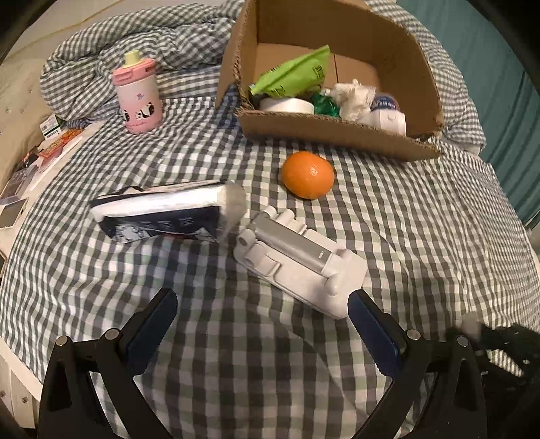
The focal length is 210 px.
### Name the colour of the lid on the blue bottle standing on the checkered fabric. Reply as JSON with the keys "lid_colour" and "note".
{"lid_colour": "yellow", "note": "The bottle is pink, not blue."}

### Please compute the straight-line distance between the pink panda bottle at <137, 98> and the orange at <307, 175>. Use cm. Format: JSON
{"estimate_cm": 31.7}

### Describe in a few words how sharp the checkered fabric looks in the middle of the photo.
Fairly sharp, with the checks clearly visible.

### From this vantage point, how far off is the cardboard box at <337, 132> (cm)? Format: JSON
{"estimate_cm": 22.4}

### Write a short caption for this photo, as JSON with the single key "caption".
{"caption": "Black gripper fingers over a checkered cloth scattered with an orange fruit, a bottle and other items, with an open cardboard box behind"}

